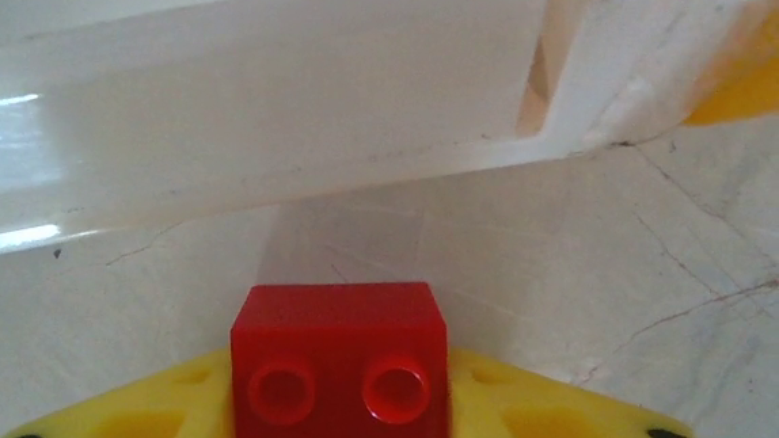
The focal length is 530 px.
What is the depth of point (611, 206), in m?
0.09
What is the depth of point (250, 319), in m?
0.08
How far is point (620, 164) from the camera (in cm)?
9.1
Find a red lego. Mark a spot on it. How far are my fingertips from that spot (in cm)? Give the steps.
Where the fingertips would meet: at (341, 378), depth ≈ 9.3 cm
Red lego: at (339, 365), depth ≈ 7.7 cm
Forward = object depth - fingertip depth = 7.7 - 9.3 = -1.6 cm
Right of the fingertips ≈ 0.0 cm
Down from the fingertips ≈ -0.8 cm
Distance = √(forward² + right² + down²) = √((-1.6)² + 0.0² + (-0.8)²) = 1.8 cm
